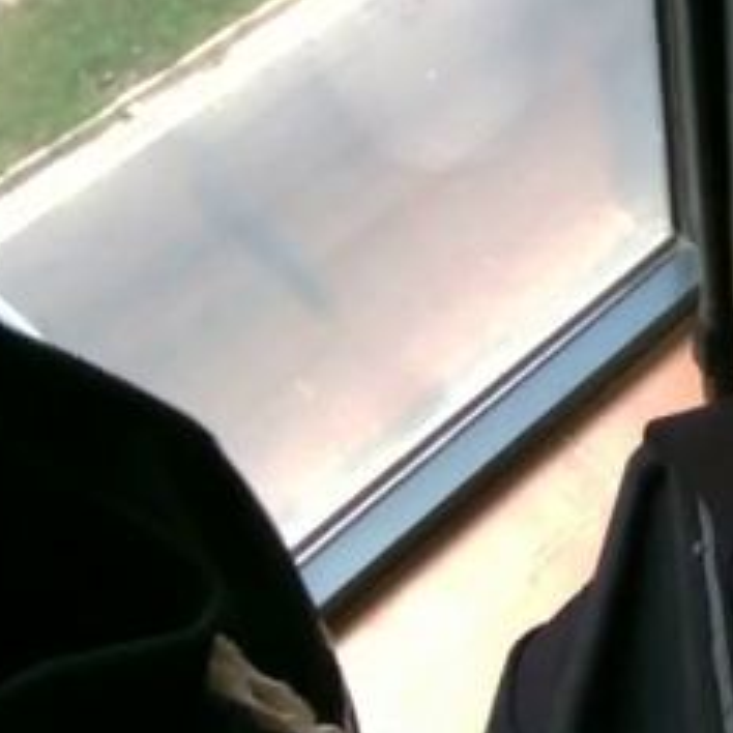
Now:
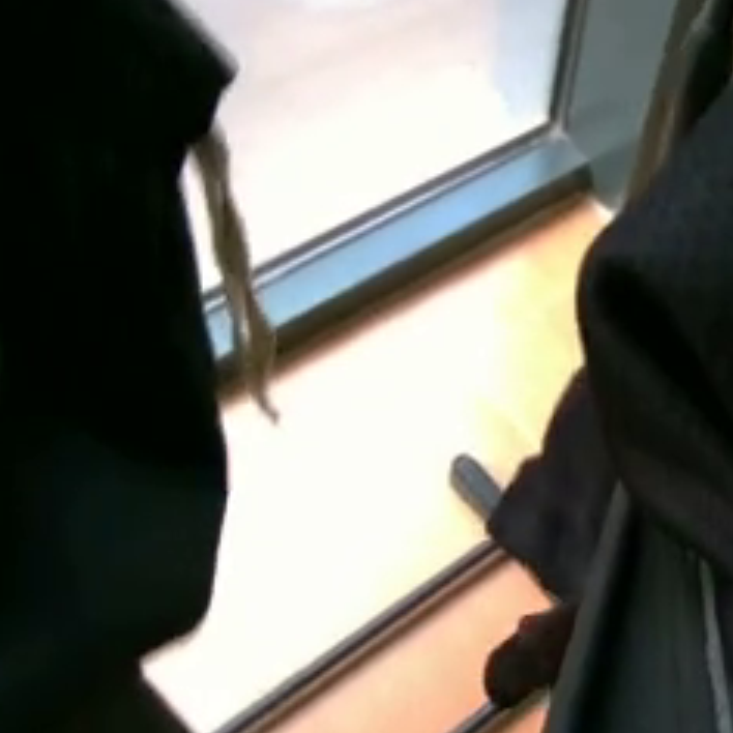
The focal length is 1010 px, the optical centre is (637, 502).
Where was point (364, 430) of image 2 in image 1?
[541, 577]
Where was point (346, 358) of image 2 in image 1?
[517, 508]
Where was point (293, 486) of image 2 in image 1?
[484, 642]
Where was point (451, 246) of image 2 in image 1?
[599, 381]
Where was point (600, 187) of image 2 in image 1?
out of view
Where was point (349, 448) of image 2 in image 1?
[529, 598]
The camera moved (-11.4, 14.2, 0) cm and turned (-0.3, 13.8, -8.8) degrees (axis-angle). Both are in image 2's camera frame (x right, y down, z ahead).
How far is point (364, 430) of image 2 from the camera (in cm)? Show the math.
Match in image 1: (541, 577)
Lens distortion: small
Corrected for the turn = (541, 577) rotated by (0.3, -13.8, 8.8) degrees = (275, 540)
Disparity in y = 540 − 430 = 110 px
Pixels from centre = 540 − 502 = 38 px
Depth = (focal length × move down − pixels from centre × move ahead) / disparity = (1010 × 14.2 − 38 × 0) / 110 = (14342 − 0) / 110 = 14342 / 110 = 130.4 cm
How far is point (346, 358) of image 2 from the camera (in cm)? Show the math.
Match in image 1: (517, 508)
Lens distortion: small
Corrected for the turn = (517, 508) rotated by (0.3, -13.8, 8.8) degrees = (260, 464)
Disparity in y = 464 − 358 = 106 px
Pixels from centre = 464 − 502 = -38 px
Depth = (focal length × move down − pixels from centre × move ahead) / disparity = (1010 × 14.2 − (-38) × 0) / 106 = (14342 − 0) / 106 = 14342 / 106 = 135.3 cm
